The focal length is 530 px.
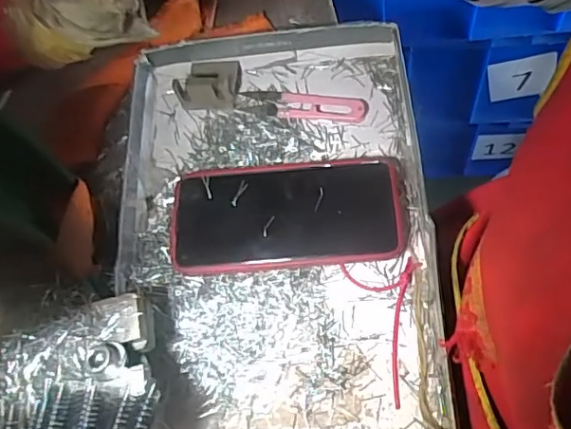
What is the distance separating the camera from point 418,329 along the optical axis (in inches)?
13.73

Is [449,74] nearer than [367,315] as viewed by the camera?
No

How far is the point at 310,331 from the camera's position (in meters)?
0.361

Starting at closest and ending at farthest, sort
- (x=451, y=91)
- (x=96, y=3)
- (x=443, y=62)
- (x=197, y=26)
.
(x=96, y=3), (x=197, y=26), (x=443, y=62), (x=451, y=91)

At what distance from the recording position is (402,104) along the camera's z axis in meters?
0.417

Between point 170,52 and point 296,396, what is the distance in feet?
0.931

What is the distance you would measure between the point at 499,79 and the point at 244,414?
0.646 metres

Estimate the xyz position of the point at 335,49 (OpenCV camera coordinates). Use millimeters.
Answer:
(42, -137, 437)

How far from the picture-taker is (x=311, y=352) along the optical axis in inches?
14.00

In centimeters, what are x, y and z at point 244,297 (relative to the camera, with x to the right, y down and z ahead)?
(-2.7, 5.7, 37.2)

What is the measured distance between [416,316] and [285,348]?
0.298ft

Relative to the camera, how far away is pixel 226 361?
36.1cm

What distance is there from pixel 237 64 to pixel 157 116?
78mm

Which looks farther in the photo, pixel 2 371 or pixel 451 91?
pixel 451 91

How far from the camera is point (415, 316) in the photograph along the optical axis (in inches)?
13.86

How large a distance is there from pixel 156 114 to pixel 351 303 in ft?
0.741

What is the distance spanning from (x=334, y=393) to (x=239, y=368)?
65mm

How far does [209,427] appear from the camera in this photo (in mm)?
349

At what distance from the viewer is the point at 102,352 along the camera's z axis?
0.992 feet

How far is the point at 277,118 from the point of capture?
42.9 cm

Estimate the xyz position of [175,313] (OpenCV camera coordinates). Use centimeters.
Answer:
(-7.1, 6.6, 37.1)

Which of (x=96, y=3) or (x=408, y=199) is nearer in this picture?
(x=96, y=3)

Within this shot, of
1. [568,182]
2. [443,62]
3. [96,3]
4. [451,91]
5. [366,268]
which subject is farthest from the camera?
[451,91]
